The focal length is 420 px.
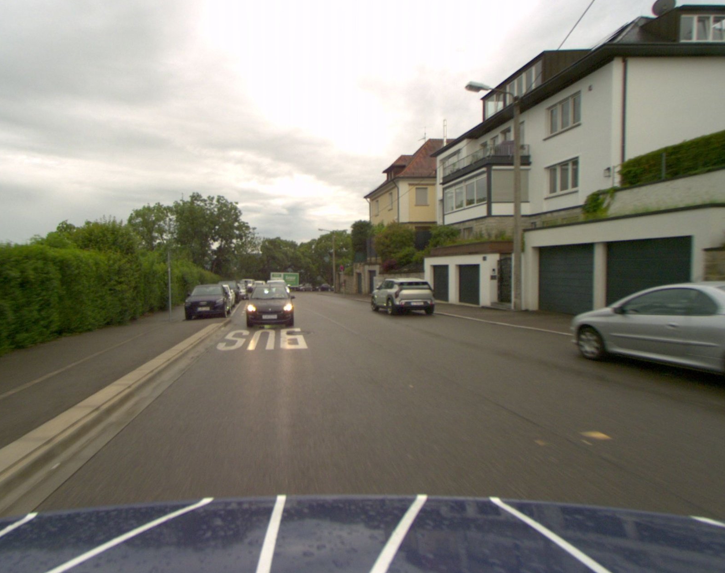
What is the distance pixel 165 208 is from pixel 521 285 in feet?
206

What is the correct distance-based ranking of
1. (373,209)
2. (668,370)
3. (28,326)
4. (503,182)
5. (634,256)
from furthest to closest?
(373,209) > (503,182) > (634,256) > (28,326) > (668,370)

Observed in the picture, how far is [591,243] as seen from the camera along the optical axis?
47.2 ft

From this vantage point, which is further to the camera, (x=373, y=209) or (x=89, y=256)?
(x=373, y=209)

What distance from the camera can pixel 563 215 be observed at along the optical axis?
24053mm

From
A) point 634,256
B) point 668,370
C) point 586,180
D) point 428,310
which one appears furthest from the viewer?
point 586,180

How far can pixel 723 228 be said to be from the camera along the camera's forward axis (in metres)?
11.2

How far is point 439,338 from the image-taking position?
1213 centimetres

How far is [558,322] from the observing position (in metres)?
15.2

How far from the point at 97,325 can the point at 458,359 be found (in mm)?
10481

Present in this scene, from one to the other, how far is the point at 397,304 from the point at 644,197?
888 centimetres

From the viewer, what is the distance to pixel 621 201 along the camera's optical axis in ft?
55.7

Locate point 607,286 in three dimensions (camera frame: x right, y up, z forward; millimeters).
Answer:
(7115, 10, 14250)

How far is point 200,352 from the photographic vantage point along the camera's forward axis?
9.49 m

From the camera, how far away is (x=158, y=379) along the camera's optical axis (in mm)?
6378

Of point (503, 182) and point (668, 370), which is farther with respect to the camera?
point (503, 182)

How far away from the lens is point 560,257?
16.2 m

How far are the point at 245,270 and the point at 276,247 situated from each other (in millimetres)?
9517

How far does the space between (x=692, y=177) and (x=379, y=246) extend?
20914 millimetres

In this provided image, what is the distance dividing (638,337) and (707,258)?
536 cm

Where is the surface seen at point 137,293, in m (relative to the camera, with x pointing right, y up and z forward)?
(-9.61, -0.27, 16.18)

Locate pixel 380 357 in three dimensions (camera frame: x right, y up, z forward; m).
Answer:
(0.28, -1.52, 9.21)

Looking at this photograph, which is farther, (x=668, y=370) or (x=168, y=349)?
(x=168, y=349)
